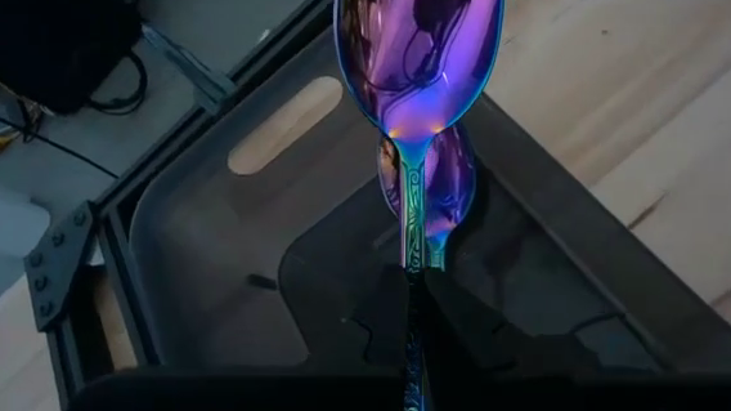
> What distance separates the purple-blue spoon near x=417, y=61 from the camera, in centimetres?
10.3 centimetres, roughly.
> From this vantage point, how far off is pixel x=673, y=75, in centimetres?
About 17.9 centimetres.
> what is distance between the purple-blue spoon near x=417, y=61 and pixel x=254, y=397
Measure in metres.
Around 0.088 metres.
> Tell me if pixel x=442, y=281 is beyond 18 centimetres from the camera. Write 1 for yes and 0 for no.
0
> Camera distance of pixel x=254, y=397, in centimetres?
Pixel x=254, y=397 sits about 3.4 centimetres away.
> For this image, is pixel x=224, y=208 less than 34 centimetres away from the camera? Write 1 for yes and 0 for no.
1
